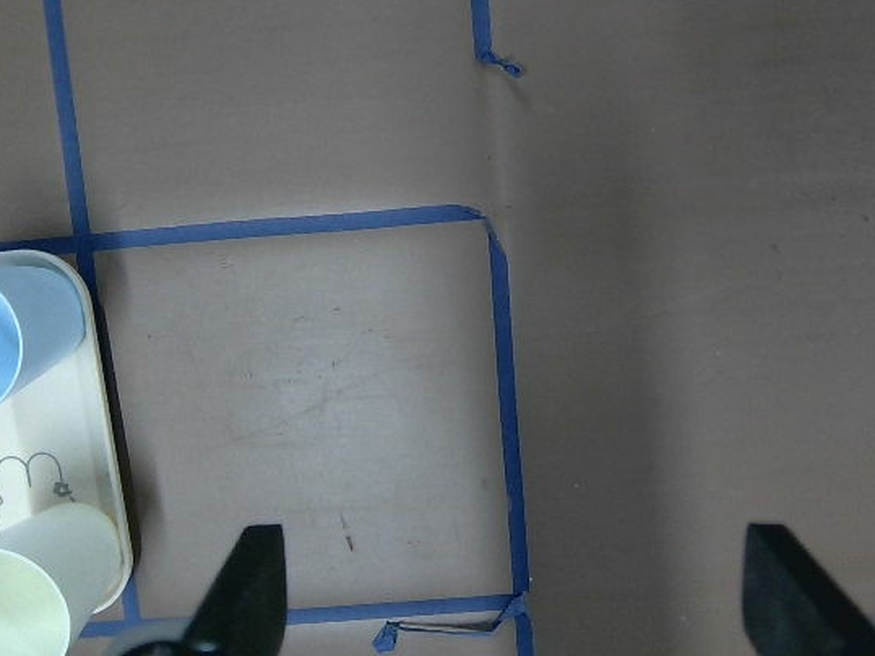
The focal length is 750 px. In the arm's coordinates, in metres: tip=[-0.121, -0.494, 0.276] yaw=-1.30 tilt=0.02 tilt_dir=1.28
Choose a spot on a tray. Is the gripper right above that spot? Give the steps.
Tray: at (34, 453)
Where the gripper would land: (491, 320)
Error right in the image ≈ -0.275 m
Error up in the image ≈ -0.079 m
Image right, in the arm's axes = (cos(yaw), sin(yaw)) = (cos(-1.30), sin(-1.30)) = (0.267, -0.964)
Image up, in the arm's axes = (-sin(yaw), cos(yaw)) = (0.964, 0.267)
Move = error right × image right + error up × image up = -0.275 × (0.267, -0.964) + (-0.079) × (0.964, 0.267) = (-0.150, 0.244) m
Goal = tip + move = (-0.121, -0.494) + (-0.150, 0.244) = (-0.271, -0.250) m
Length of the move = √((-0.150)² + 0.244²) = 0.286 m
Lined up (within 0.02 m)? 0.286 ≥ 0.02, so no
